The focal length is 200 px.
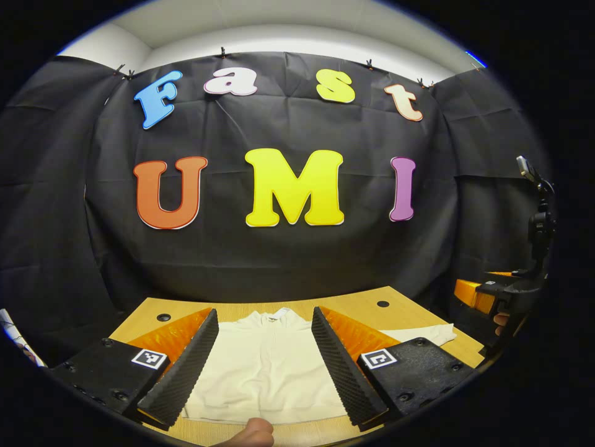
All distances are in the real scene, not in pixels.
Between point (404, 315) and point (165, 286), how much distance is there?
0.933 metres

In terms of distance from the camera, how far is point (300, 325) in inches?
22.06

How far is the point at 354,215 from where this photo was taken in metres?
0.712

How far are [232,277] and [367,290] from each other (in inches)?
22.62

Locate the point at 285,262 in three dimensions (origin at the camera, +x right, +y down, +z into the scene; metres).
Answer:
(-0.041, 0.160, 0.695)

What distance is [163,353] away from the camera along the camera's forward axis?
6.2 centimetres

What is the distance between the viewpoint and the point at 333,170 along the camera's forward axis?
27.12 inches

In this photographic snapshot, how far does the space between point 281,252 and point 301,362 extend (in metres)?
0.417

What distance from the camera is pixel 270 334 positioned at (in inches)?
19.99

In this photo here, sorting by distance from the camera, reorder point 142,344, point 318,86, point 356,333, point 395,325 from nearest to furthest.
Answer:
point 142,344
point 356,333
point 395,325
point 318,86

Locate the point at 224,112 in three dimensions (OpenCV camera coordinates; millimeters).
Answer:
(-266, -494, 621)

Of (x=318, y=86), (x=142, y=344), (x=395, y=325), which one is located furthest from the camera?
(x=318, y=86)

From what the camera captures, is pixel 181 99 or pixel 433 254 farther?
pixel 433 254

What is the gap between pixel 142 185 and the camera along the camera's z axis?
0.579 meters

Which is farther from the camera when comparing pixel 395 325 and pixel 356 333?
pixel 395 325

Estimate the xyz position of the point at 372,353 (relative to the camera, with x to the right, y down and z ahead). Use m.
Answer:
(0.039, 0.069, 0.070)

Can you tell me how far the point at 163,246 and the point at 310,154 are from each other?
666 mm

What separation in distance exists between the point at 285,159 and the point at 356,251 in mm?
462

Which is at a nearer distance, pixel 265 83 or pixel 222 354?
pixel 222 354

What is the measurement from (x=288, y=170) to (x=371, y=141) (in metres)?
0.388

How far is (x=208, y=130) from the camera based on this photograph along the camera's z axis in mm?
617

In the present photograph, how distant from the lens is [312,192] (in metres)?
0.679

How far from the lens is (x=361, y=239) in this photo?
72.6 cm
